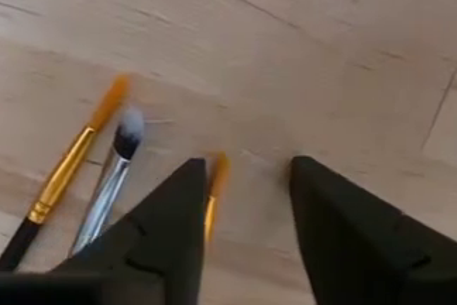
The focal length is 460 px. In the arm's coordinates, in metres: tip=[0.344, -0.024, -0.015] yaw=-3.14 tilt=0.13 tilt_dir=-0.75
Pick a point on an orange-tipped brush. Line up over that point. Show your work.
Orange-tipped brush: pixel (223, 164)
Going straight down, the gripper lands at: (258, 172)
Offset right in the image ≈ -0.009 m
Offset up in the image ≈ 0.001 m
Image right, in the arm's axes = (cos(yaw), sin(yaw)) = (cos(-3.14), sin(-3.14)) = (-1.000, -0.002)
Image up, in the arm's axes = (-sin(yaw), cos(yaw)) = (0.002, -1.000)
Move = offset right × image right + offset up × image up = -0.009 × (-1.000, -0.002) + 0.001 × (0.002, -1.000) = (0.009, -0.001) m
Goal = tip + move = (0.344, -0.024) + (0.009, -0.001) = (0.353, -0.025) m
Length of the move = √(0.009² + (-0.001)²) = 0.009 m
Already lined up (within 0.02 m)? 0.009 < 0.02, so yes
